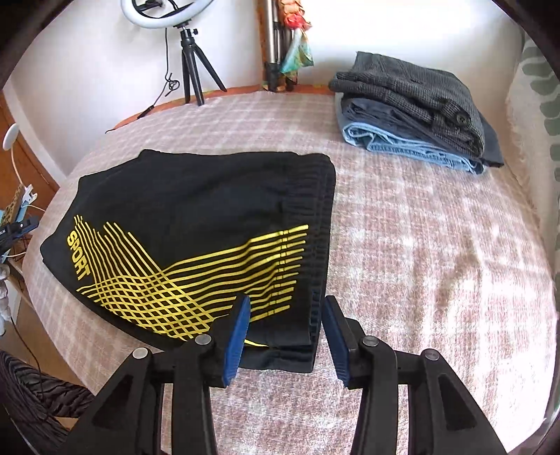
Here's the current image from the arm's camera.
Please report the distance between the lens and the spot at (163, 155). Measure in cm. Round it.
25 cm.
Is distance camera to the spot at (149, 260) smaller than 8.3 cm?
No.
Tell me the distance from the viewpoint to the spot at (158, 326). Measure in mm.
144 mm.
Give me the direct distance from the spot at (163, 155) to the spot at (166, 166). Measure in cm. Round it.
3 cm.
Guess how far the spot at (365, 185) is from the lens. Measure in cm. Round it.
21 cm.
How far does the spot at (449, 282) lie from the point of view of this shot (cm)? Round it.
15 cm.
